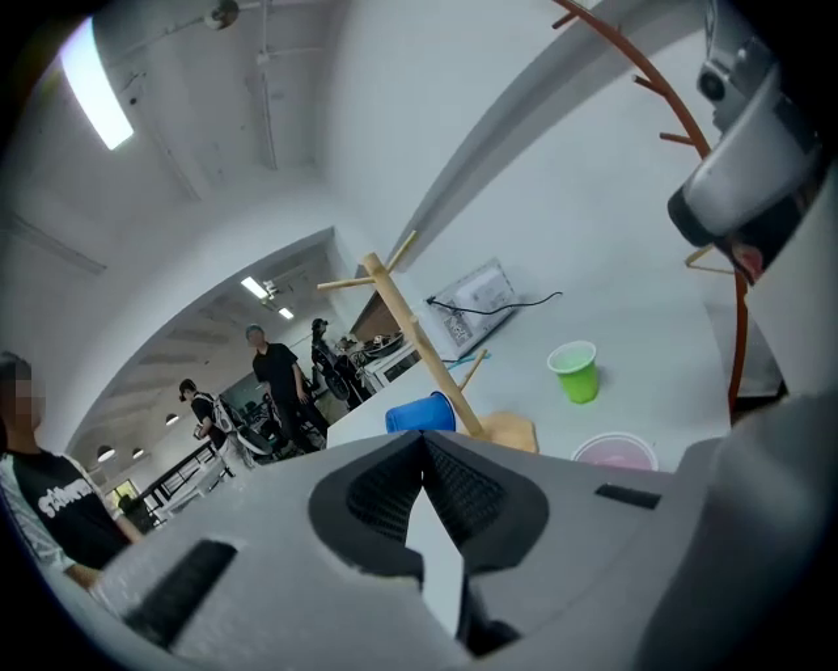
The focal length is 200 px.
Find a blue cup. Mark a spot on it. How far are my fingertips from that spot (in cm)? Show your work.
Where the fingertips would meet: at (431, 423), depth: about 11.0 cm
Blue cup: at (432, 413), depth: about 23.6 cm
Forward = object depth - fingertip depth = 23.6 - 11.0 = 12.6 cm
Right of the fingertips: about 1.1 cm
Down from the fingertips: about 4.8 cm
Distance = sqrt(forward^2 + right^2 + down^2) = sqrt(12.6^2 + 1.1^2 + 4.8^2) = 13.5 cm
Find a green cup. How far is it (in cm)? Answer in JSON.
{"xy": [571, 362], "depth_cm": 26.7}
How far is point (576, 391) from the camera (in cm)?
23.8
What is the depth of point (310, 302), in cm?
526.9
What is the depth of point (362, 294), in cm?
311.4
